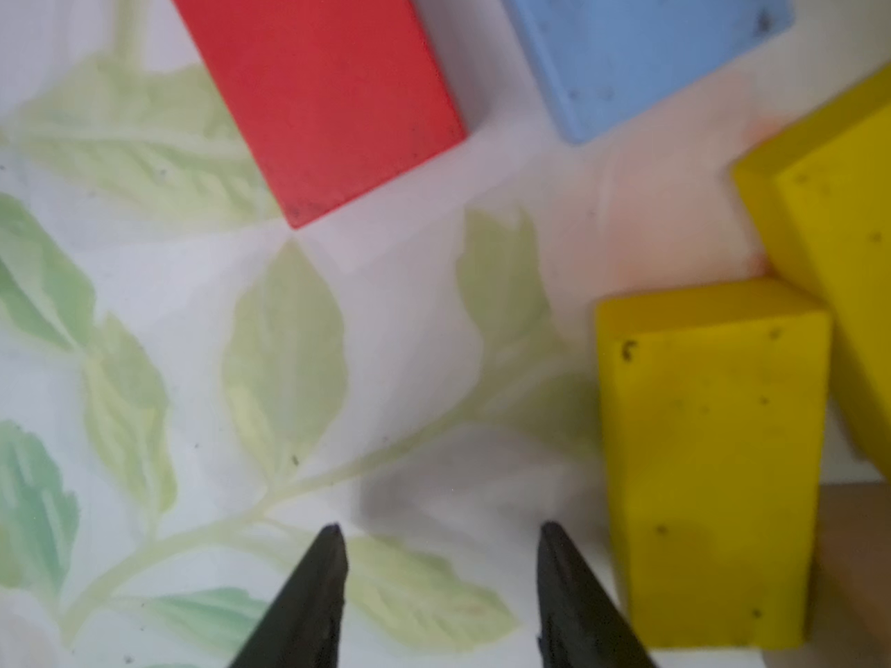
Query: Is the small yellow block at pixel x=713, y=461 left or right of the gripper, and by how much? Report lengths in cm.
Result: 4.2 centimeters right.
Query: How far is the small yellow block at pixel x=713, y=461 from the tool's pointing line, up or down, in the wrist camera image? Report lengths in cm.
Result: 3.1 centimeters up.
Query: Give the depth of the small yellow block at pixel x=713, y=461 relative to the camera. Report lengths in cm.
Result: 7.2 centimeters.
